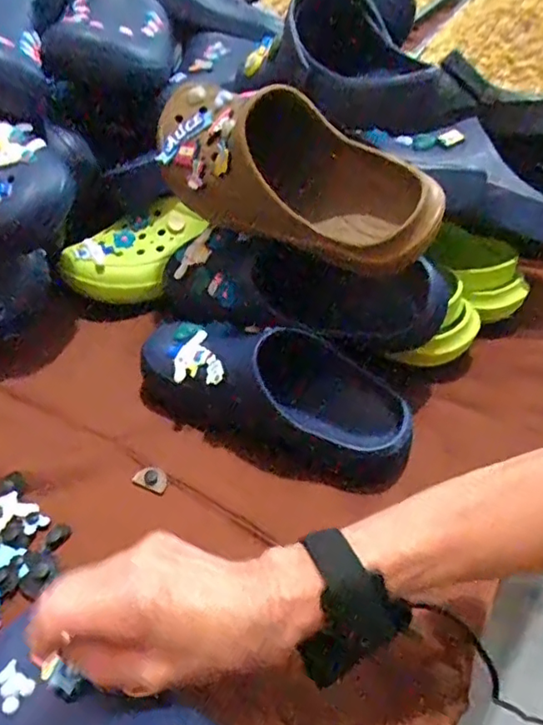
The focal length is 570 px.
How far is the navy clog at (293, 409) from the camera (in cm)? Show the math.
Endpoints: (150, 335), (407, 463)
Physical size ≈ 25.8 cm
Size in pixels = √((407 − 150)² + (463 − 335)²) = 287 px
Depth = focal length × physical size / size in pixels = 570 × 25.8 / 287 = 51.2 cm
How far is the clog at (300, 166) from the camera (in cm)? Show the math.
Endpoints: (157, 125), (442, 219)
Physical size ≈ 25.2 cm
Size in pixels = √((442 − 157)² + (219 − 125)²) = 300 px
Depth = focal length × physical size / size in pixels = 570 × 25.2 / 300 = 47.9 cm
